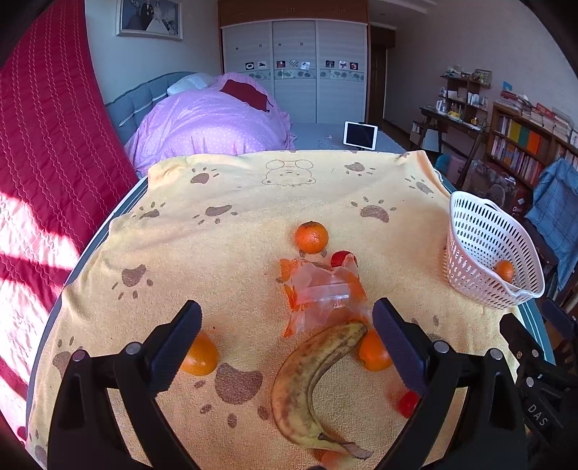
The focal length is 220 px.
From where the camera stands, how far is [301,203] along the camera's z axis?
1.117ft

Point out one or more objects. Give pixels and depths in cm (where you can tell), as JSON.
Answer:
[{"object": "spotted banana", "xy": [307, 383], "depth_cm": 14.2}, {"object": "purple duvet", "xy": [217, 123], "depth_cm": 92.0}, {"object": "yellow paw-print cloth", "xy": [235, 246], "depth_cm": 27.8}, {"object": "red quilted hanging", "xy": [43, 145]}]

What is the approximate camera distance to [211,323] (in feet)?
0.676

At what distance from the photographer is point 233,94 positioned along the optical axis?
146.3cm

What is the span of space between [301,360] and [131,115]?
1.617m

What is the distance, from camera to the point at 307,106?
3217 mm

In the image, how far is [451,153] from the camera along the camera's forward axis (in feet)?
7.399

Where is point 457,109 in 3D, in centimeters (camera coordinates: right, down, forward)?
(216.8, -164.2, 184.1)

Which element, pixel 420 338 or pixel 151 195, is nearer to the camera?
pixel 420 338

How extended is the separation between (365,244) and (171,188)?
38.2 cm

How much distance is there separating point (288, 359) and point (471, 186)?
2.247m

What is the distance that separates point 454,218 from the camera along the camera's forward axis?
266mm

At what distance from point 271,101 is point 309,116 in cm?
169.4

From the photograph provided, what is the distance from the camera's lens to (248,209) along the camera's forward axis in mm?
332

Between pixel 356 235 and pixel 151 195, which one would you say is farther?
pixel 151 195

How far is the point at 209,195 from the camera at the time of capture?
0.379 meters

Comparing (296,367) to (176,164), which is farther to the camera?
(176,164)

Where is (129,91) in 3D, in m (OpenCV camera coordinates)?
(-1.079, -1.010, 0.980)
